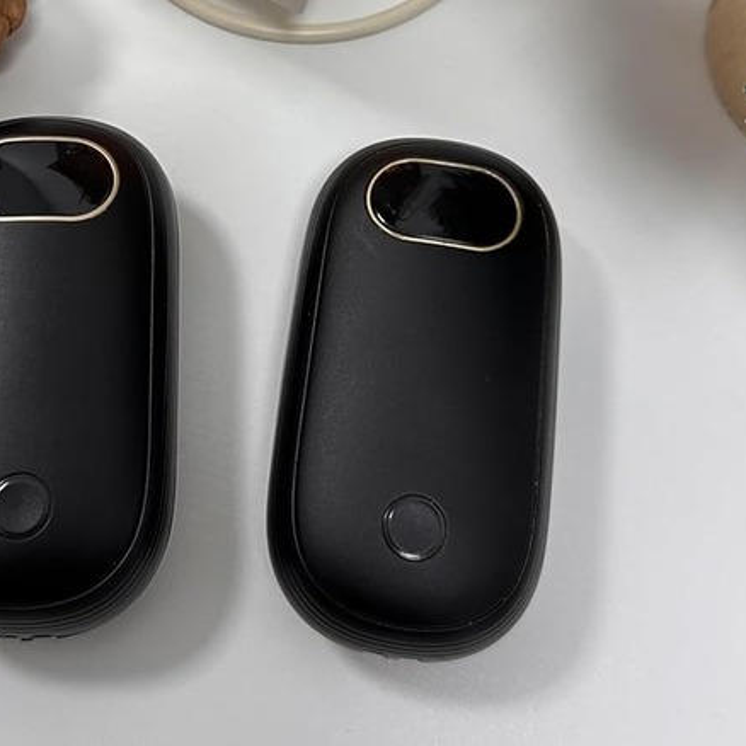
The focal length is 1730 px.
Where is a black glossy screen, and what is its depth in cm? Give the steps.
Position in the image: (445, 205)
Opposite edges: (370, 191), (516, 217)
Apparent span = sqrt((516 - 370)**2 + (217 - 191)**2) = 148 px
True span ~ 2.7 cm
Depth = focal length * true span / apparent span = 1730 * 2.7 / 148 = 31.6 cm
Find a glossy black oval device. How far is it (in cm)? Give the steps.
Position in the image: (418, 401)
Opposite edges: (397, 656), (443, 145)
Apparent span = sqrt((443 - 397)**2 + (656 - 145)**2) = 513 px
True span ~ 9.2 cm
Depth = focal length * true span / apparent span = 1730 * 9.2 / 513 = 31.0 cm
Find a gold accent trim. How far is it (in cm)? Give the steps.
Position in the image: (441, 241)
Opposite edges: (367, 195), (522, 218)
Apparent span = sqrt((522 - 367)**2 + (218 - 195)**2) = 157 px
True span ~ 2.9 cm
Depth = focal length * true span / apparent span = 1730 * 2.9 / 157 = 32.0 cm
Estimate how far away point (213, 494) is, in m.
0.330
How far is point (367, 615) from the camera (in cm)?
30.6
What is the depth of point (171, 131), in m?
0.351
